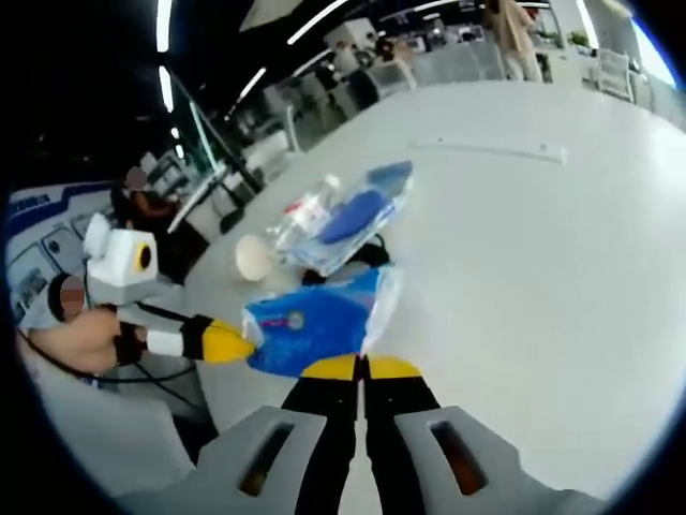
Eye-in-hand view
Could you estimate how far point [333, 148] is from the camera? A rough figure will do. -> Around 622 mm.
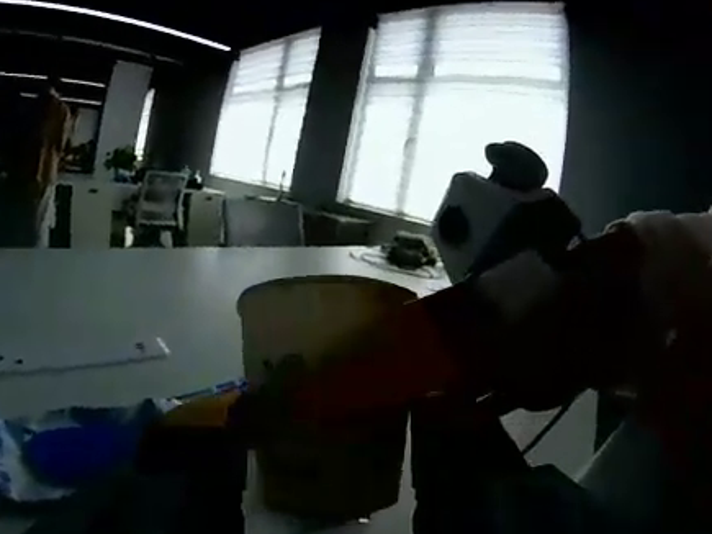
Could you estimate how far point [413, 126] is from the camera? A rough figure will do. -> Around 2535 mm.
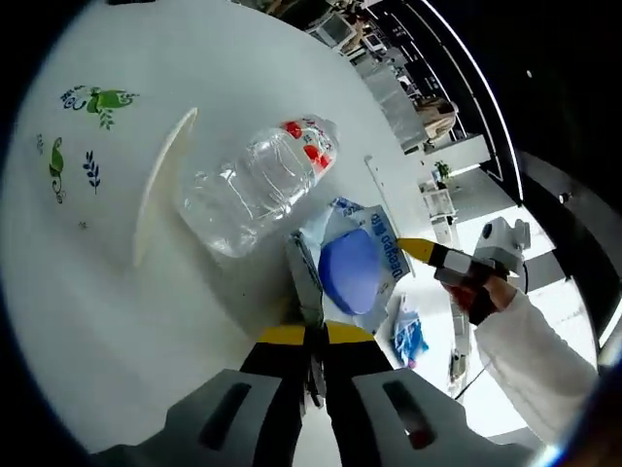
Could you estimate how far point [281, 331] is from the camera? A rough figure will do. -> Around 94 mm.
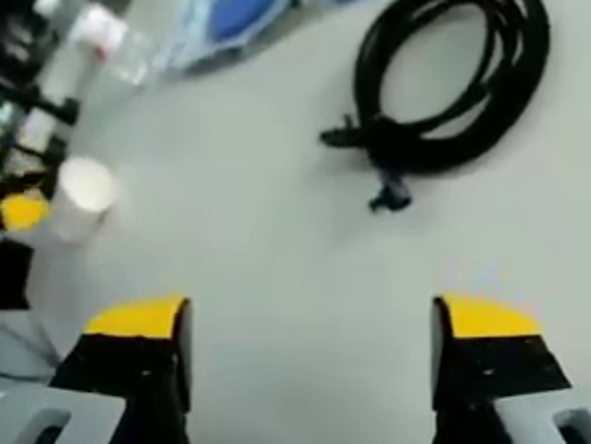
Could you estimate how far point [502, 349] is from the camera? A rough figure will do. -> Around 80 mm.
